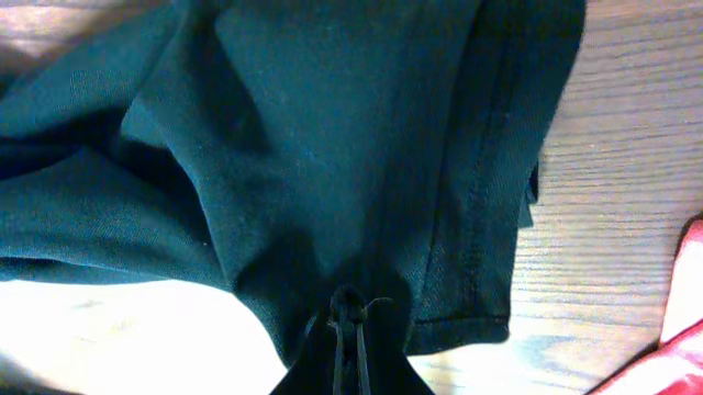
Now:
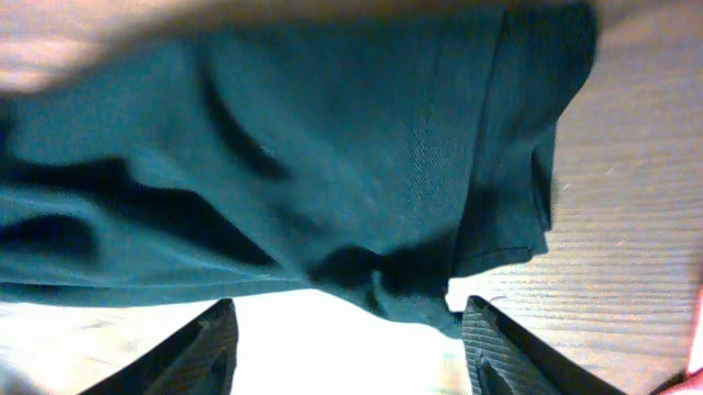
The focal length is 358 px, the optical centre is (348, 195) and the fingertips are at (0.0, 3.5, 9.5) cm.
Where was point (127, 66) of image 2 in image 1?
[125, 27]
